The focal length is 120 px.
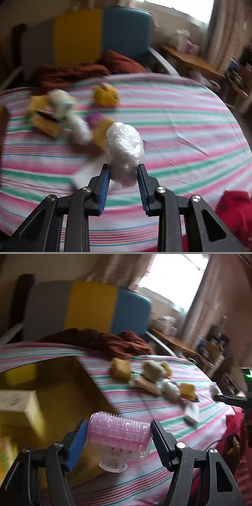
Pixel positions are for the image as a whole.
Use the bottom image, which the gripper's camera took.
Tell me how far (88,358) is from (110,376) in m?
0.115

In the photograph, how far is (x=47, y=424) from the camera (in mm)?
186

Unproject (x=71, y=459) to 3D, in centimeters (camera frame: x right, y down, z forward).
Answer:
(-3.6, 5.2, 6.0)

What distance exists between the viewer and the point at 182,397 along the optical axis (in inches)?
15.65

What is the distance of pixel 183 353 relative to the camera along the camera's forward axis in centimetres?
125.2

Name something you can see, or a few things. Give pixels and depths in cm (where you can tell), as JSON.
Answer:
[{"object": "white block", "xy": [191, 412], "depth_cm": 34.3}, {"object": "brown cloth", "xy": [99, 341], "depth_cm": 43.8}, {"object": "gold box", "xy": [65, 389], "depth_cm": 26.8}, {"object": "yellow-green packet", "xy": [3, 457]}, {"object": "grey-yellow-blue chair", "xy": [88, 306], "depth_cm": 78.2}, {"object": "wrapped bar", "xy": [146, 384], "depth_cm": 35.7}]

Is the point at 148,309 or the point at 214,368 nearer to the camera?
the point at 148,309

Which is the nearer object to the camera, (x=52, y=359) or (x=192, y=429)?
(x=52, y=359)

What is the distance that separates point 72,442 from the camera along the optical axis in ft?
0.236

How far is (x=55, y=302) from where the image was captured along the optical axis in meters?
0.655

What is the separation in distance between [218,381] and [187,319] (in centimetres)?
166.0

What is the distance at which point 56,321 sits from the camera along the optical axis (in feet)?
2.412

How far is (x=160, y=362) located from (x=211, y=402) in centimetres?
34.6

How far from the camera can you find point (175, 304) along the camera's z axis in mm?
1372

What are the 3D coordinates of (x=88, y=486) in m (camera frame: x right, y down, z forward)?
(-0.058, 0.169, 0.126)

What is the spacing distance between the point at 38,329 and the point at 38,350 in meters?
0.566

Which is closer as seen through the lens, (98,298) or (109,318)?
(98,298)

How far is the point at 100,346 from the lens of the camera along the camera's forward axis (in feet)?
1.448
